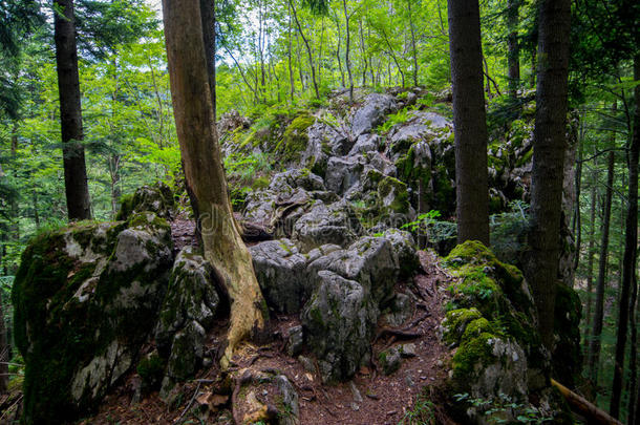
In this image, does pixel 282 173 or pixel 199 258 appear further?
pixel 282 173

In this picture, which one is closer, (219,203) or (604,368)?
(219,203)

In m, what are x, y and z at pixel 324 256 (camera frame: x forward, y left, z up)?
(4.15, -0.07, -0.68)

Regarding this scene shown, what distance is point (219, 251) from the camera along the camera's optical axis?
13.7ft

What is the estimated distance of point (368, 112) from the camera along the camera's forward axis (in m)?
10.8

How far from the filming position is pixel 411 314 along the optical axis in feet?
12.7

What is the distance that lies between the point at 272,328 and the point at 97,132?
14206 millimetres

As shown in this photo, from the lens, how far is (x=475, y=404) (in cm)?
237

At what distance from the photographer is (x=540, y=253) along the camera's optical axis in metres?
4.26

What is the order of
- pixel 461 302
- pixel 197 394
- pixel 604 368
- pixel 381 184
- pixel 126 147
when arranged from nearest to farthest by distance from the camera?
pixel 197 394 → pixel 461 302 → pixel 381 184 → pixel 126 147 → pixel 604 368

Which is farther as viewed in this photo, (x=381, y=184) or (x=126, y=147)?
(x=126, y=147)

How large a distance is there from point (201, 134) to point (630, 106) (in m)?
11.9

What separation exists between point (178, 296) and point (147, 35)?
9.73 m

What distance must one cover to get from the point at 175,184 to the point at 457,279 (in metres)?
9.13

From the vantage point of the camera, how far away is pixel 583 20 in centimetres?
467

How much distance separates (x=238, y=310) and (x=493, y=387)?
9.97 feet

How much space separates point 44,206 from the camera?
12.7 m

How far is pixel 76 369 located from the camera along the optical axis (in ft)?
10.9

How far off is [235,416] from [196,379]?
0.85 metres

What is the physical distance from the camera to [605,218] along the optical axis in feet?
32.3

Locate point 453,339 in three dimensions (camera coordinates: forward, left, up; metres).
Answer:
(3.14, -1.56, -1.48)

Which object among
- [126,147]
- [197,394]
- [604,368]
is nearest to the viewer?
[197,394]

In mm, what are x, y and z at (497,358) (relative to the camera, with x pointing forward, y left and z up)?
(2736, -1804, -1479)
